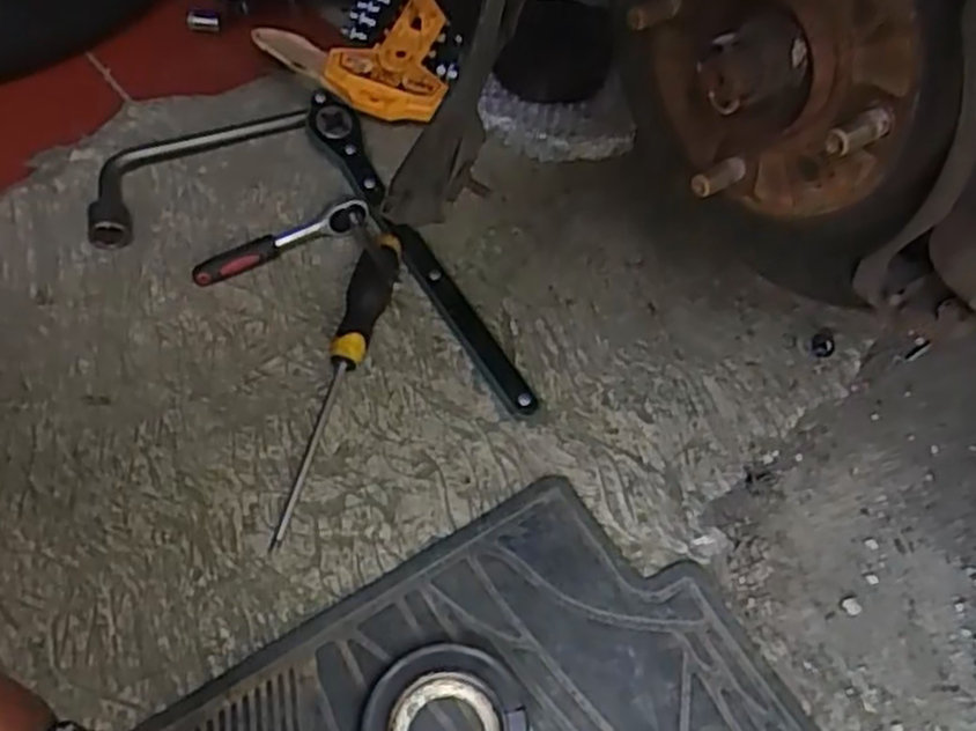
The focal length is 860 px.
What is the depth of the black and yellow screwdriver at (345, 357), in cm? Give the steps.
Edges: (377, 235), (282, 542)
Actual size parallel to the image plane: about 22.6 cm
Size in pixels = sqrt((377 - 282)^2 + (542 - 235)^2) = 321 px
Distance from the camera = focal length * actual size / size in pixels = 860 * 22.6 / 321 = 60.5 cm
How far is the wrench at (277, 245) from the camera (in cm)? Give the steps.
Edges: (193, 282), (366, 208)
Actual size parallel to the image plane: about 14.6 cm
Size in pixels = sqrt((366 - 193)^2 + (282 - 208)^2) = 188 px
Distance from the camera = focal length * actual size / size in pixels = 860 * 14.6 / 188 = 66.8 cm
